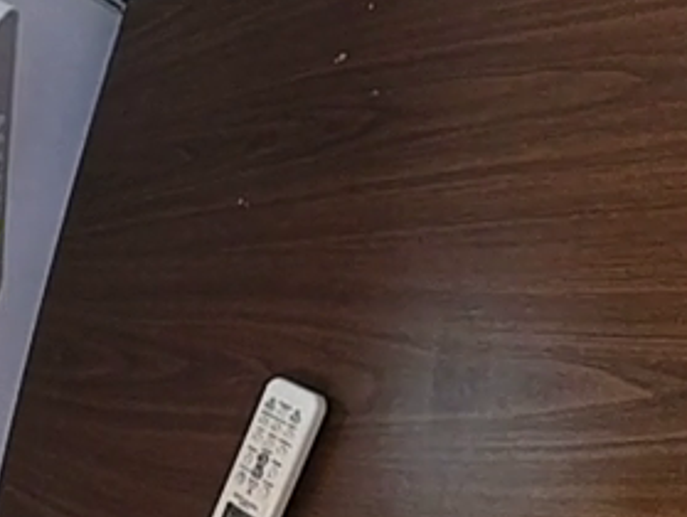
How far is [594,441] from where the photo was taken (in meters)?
0.428

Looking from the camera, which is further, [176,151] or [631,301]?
[176,151]

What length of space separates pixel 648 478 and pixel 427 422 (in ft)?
0.472

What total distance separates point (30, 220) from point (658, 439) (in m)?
0.698

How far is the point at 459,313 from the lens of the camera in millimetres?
509

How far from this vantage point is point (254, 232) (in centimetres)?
65.1

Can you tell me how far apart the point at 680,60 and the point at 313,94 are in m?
0.300

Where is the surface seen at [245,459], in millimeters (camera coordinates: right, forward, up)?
(-64, 550, -135)

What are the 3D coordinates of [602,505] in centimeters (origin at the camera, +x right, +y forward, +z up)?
(13.6, 41.3, -13.0)

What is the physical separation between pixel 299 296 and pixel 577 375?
0.224 m

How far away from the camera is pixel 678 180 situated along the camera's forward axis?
44.1cm

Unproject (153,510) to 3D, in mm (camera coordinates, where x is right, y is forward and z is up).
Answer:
(-143, 620, -198)

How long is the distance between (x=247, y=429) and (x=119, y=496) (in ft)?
0.487

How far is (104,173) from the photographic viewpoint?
0.829 meters

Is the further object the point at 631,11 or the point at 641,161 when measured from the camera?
the point at 631,11

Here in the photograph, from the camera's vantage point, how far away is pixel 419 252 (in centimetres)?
54.3

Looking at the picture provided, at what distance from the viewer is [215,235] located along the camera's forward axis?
0.680 meters

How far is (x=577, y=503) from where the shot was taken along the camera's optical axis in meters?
0.422

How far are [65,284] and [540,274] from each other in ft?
1.666

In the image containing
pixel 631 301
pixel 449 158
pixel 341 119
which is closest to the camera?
pixel 631 301

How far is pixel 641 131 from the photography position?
18.35 inches

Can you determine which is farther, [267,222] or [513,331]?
[267,222]

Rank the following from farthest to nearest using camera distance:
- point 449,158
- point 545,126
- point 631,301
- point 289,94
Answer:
point 289,94
point 449,158
point 545,126
point 631,301
